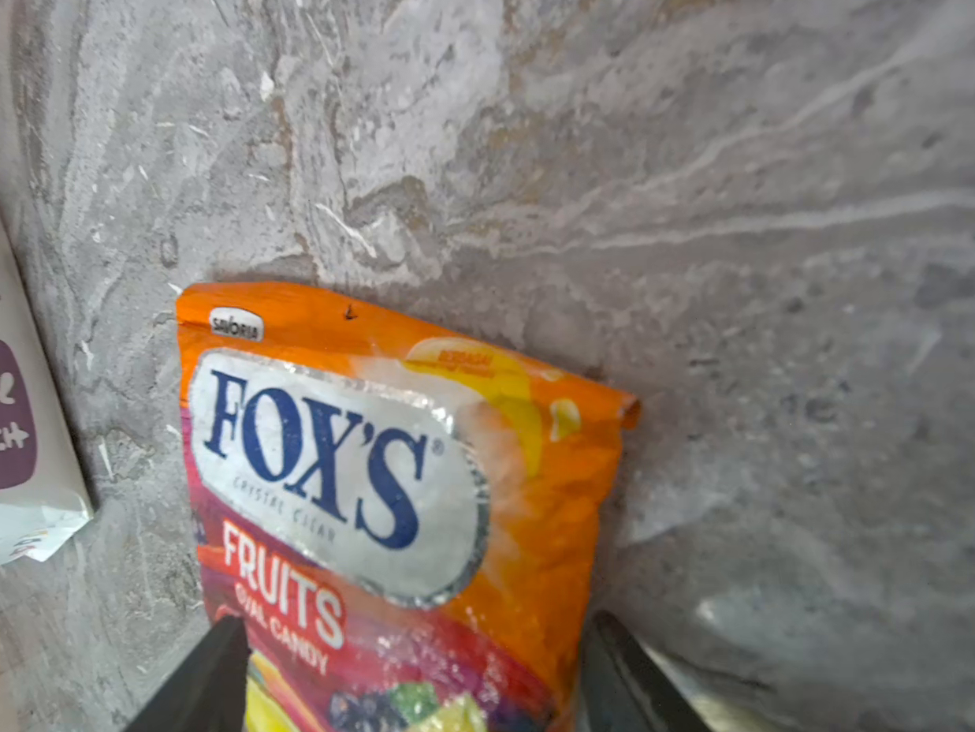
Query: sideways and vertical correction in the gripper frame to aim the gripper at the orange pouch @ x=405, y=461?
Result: 0.3 cm left, 3.4 cm up.
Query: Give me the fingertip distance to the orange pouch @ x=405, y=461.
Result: Approx. 3.5 cm.
